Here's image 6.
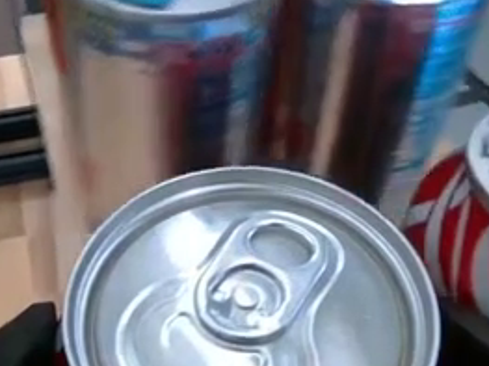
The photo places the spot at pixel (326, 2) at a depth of 157 mm.
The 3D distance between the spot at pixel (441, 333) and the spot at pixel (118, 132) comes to 92 mm.
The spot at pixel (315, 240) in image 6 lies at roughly 98 mm from the camera.
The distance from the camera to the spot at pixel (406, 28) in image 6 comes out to 156 mm.
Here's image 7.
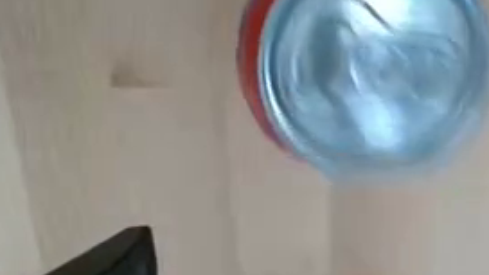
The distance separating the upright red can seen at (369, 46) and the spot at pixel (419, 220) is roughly 161 mm.
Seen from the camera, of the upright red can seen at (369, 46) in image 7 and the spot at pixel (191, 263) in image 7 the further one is the spot at pixel (191, 263) in image 7.
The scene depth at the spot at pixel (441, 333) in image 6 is 96 mm.
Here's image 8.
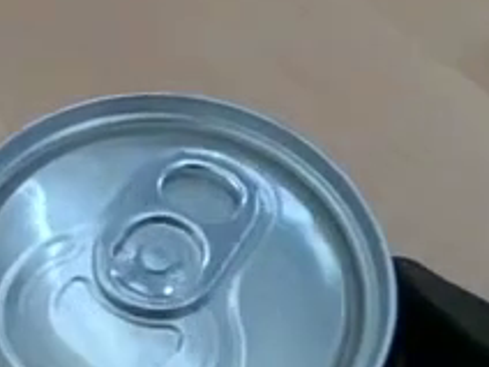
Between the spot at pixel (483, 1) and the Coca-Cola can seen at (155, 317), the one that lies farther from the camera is the spot at pixel (483, 1).
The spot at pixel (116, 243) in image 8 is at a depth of 90 mm.
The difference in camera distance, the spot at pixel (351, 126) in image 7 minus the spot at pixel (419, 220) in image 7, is -133 mm.
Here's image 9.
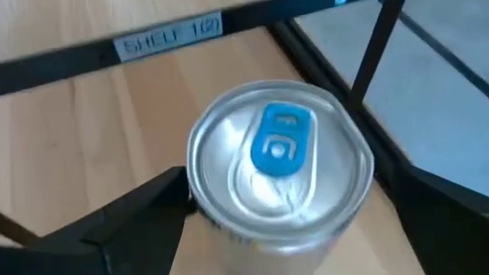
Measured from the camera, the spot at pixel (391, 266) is 205 mm away.
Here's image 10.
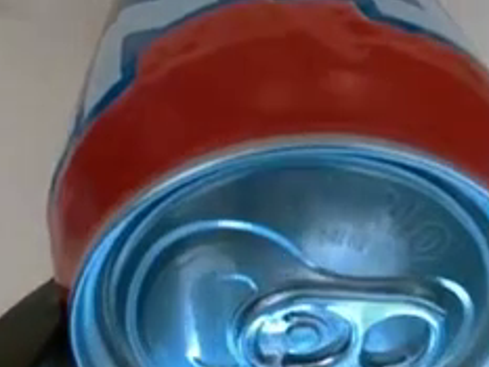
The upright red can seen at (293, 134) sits 67 mm from the camera.
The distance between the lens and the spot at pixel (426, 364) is 83 mm.
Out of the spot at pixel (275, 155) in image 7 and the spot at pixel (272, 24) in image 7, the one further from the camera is the spot at pixel (275, 155) in image 7.
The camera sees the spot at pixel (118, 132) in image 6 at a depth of 153 mm.
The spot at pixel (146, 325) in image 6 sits 87 mm from the camera.
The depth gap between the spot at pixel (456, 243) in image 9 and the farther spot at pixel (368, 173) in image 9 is 21 mm.
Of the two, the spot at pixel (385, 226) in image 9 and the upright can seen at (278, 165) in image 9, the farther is the spot at pixel (385, 226) in image 9.
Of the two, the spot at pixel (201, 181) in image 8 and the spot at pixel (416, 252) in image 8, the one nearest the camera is the spot at pixel (201, 181) in image 8.
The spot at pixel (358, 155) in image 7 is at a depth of 144 mm.
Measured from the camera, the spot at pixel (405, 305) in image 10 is 78 mm away.
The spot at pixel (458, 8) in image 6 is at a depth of 157 mm.
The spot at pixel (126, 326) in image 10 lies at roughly 79 mm from the camera.
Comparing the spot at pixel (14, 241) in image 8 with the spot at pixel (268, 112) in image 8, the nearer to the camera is the spot at pixel (14, 241) in image 8.
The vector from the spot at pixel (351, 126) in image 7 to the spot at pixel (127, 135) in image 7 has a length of 151 mm.
